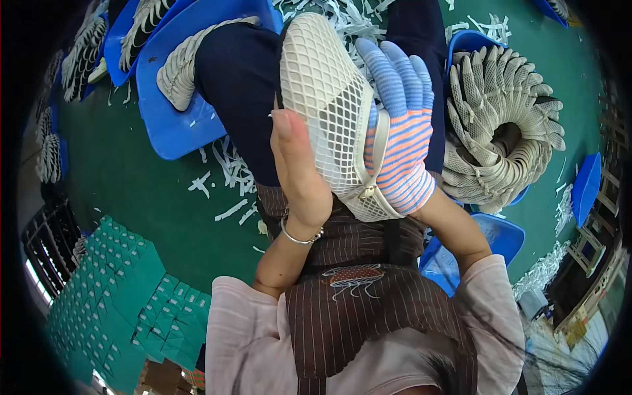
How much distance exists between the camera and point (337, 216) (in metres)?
0.335

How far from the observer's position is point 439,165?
1.331 ft

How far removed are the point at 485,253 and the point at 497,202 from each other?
1.176 feet

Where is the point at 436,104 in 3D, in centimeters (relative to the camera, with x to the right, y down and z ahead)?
(24.8, -22.5, 37.3)

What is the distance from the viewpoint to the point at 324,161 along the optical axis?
0.430ft

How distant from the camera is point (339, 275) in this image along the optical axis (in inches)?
10.34

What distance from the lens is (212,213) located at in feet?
2.807

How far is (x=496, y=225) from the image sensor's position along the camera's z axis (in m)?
0.803

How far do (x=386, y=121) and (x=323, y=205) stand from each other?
0.256ft

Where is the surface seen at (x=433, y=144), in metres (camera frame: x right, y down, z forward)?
(0.225, -0.124, 0.376)

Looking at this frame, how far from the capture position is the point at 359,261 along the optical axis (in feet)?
1.015

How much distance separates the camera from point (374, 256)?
311 millimetres

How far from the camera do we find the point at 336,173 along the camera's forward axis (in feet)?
0.470

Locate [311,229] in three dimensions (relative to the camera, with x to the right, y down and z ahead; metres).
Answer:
(-0.015, 0.024, 0.178)

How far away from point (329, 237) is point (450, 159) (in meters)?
0.381
